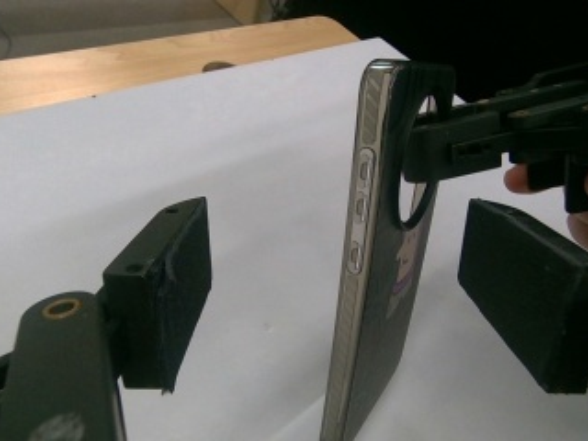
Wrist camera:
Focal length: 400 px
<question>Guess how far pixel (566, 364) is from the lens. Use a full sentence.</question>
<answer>Along the camera's viewing axis, pixel (566, 364) is 2.9 inches out.</answer>
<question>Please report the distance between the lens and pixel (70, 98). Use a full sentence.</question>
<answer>Measured from the camera, pixel (70, 98) is 14.2 inches away.</answer>
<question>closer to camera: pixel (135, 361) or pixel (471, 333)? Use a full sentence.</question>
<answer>Between pixel (135, 361) and pixel (471, 333), the one closer to the camera is pixel (135, 361).</answer>
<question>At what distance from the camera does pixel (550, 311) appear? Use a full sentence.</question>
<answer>The camera is separated from pixel (550, 311) by 2.9 inches.</answer>
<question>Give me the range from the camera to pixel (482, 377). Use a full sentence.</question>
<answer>Pixel (482, 377) appears at a camera distance of 10.4 inches.</answer>
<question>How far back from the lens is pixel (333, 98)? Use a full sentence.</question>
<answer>Pixel (333, 98) sits 17.0 inches from the camera.</answer>
